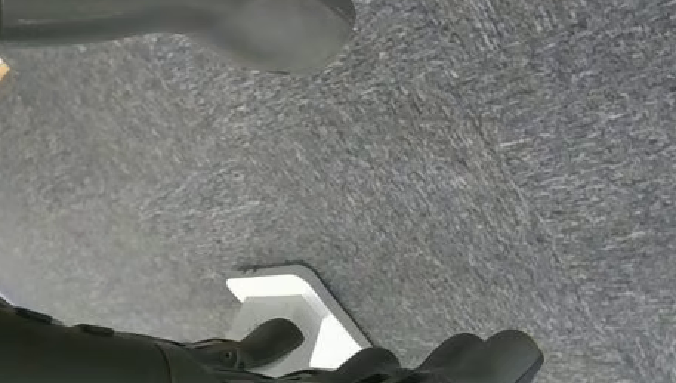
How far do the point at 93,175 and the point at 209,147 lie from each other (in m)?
0.529

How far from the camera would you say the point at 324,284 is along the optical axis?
147.1cm

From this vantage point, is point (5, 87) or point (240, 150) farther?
point (5, 87)

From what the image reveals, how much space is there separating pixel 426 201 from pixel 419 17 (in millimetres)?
345

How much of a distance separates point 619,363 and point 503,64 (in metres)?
0.627

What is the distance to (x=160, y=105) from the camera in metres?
1.310

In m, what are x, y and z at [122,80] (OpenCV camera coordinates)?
(-0.431, -0.218, 1.321)

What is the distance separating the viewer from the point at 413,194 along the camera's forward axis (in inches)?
43.23

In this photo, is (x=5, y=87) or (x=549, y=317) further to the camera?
(x=5, y=87)

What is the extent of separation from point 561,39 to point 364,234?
58.8 centimetres

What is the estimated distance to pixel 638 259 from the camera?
933 mm

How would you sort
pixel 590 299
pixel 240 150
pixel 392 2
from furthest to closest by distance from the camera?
pixel 240 150, pixel 590 299, pixel 392 2

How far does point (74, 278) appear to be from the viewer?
241.9cm

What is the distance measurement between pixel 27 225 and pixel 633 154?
2064 millimetres

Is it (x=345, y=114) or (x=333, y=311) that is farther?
(x=333, y=311)

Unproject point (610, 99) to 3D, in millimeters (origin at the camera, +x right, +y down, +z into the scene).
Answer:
(337, -112, 791)

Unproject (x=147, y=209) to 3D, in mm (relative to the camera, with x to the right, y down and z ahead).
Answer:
(-493, 49, 1675)

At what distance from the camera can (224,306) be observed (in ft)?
6.128

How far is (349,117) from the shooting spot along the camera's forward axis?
1.051 metres

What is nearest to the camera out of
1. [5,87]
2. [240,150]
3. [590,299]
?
[590,299]

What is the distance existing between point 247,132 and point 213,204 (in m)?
0.317

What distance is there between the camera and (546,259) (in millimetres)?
1035

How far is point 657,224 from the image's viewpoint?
0.875 m
